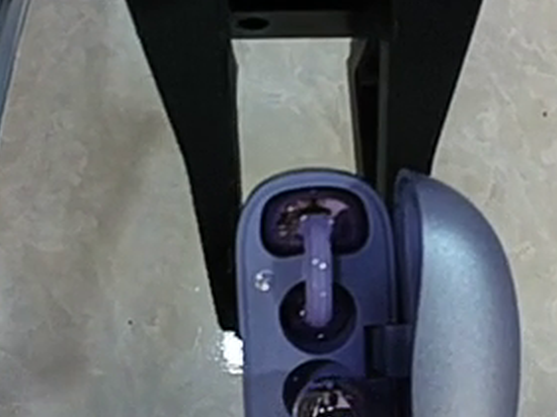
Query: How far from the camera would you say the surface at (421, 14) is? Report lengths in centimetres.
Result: 11.6 centimetres.
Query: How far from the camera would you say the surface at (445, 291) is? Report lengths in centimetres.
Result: 9.4 centimetres.
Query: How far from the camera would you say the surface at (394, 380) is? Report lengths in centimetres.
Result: 10.7 centimetres.
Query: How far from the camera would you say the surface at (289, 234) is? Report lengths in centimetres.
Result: 11.3 centimetres.
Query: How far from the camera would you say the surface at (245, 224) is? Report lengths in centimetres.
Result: 11.3 centimetres.
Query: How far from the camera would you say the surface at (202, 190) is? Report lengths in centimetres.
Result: 12.3 centimetres.
